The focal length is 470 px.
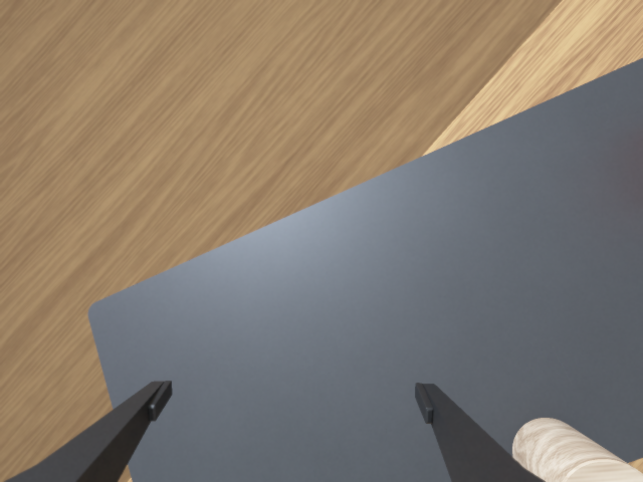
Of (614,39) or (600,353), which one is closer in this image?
(600,353)

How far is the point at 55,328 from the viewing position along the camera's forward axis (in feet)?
4.038

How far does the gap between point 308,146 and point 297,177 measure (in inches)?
3.35

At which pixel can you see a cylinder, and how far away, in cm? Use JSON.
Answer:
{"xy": [568, 455], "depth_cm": 19.9}

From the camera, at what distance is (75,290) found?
123.9 cm

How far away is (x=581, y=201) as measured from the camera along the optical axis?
0.283 metres

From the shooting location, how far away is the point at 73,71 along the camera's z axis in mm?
1363

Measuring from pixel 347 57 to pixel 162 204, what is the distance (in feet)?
2.021

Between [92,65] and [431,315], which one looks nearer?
[431,315]

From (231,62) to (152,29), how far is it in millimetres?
277

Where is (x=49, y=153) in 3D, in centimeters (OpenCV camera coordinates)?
(-77.3, -25.0, 133.0)

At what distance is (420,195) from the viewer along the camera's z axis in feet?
0.990

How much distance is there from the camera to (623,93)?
0.289m

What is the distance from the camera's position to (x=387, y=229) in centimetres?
30.2

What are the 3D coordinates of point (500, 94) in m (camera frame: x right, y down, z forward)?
(0.116, -0.095, 0.304)

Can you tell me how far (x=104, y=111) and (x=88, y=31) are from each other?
0.271m

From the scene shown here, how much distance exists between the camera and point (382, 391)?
286mm

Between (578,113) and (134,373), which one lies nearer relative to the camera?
(578,113)
